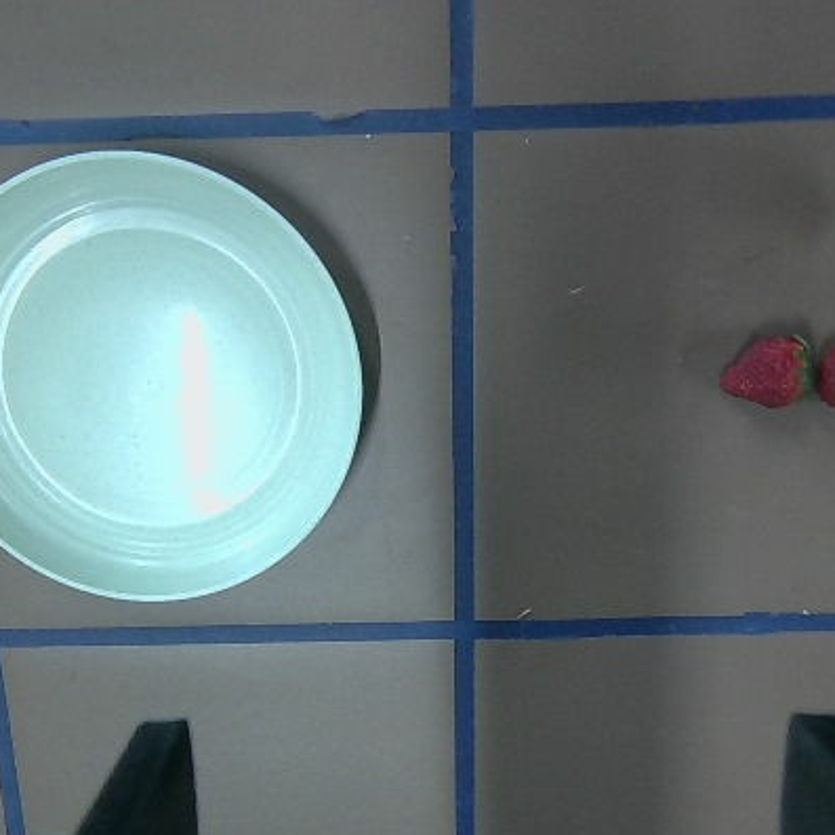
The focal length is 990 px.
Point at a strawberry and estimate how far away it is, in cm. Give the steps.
Pixel: (770, 375)
Opposite edges: (722, 372), (810, 372)
Size in the image = 810 − 722 = 88 px
Actual size ≈ 3.7 cm
Distance = focal length × actual size / size in the image = 990 × 3.7 / 88 = 41.6 cm
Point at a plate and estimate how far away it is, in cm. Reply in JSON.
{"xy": [135, 371], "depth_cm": 45.0}
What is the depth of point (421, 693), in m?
0.50
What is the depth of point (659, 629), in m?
0.49
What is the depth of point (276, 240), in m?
0.42
